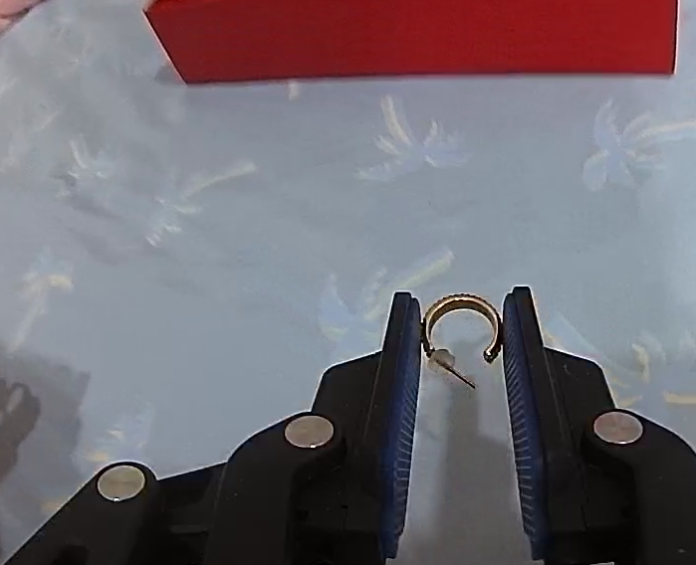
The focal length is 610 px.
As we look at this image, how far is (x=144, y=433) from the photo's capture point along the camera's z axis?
198 mm

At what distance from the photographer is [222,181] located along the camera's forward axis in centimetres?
25.4

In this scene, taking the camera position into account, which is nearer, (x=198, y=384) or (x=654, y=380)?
(x=654, y=380)

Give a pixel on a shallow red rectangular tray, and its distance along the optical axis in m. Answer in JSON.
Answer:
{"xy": [419, 35], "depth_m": 0.230}

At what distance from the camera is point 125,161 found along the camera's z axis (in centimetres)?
28.6

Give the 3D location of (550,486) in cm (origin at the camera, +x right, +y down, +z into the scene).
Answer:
(2.4, 2.6, 7.1)

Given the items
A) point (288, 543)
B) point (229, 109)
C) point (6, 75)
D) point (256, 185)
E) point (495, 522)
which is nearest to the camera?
point (288, 543)

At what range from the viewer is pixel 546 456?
7.5cm

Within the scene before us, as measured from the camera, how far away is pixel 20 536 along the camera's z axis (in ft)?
0.624

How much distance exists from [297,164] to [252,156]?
24mm

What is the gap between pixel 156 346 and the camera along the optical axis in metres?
0.216

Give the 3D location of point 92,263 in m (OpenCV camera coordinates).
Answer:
(-0.111, -0.004, 0.253)

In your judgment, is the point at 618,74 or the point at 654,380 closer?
the point at 654,380

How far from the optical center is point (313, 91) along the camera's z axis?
26.9 cm

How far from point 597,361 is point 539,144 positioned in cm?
8.7

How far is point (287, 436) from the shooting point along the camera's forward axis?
8.1 centimetres
